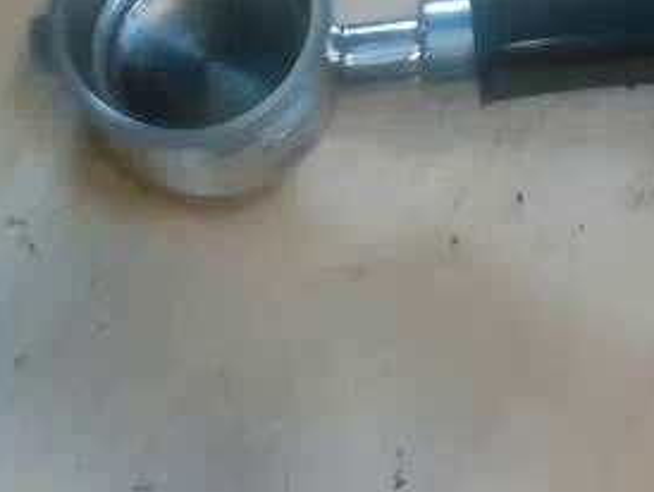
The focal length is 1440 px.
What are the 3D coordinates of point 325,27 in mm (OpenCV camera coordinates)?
(0, -47, 317)

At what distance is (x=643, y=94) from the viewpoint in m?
0.378

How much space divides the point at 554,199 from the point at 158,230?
9.9 cm

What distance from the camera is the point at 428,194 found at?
0.351 metres

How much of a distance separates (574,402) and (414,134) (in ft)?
0.250

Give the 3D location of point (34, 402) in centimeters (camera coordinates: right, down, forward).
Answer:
(-6.2, 3.3, 30.7)

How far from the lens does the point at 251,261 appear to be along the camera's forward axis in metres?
0.332

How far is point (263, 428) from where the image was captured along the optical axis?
12.44 inches

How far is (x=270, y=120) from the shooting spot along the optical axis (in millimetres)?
306

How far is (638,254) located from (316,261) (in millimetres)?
82

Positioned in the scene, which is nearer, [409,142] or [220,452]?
[220,452]

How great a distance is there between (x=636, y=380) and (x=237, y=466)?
100mm

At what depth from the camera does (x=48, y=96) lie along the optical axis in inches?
13.30

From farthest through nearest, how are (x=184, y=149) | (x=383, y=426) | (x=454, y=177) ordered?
(x=454, y=177) > (x=383, y=426) > (x=184, y=149)

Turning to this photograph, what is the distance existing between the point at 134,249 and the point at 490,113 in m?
0.098

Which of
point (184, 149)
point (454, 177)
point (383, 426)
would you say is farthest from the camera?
point (454, 177)

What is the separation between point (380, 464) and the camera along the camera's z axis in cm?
31.9

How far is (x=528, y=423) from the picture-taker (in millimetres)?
331

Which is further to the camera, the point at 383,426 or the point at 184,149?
the point at 383,426

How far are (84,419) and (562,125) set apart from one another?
14.3 centimetres

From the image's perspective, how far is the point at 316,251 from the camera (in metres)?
0.337

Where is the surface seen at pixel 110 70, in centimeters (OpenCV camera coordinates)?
(-4.6, -3.7, 31.4)

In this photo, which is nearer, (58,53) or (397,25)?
(58,53)
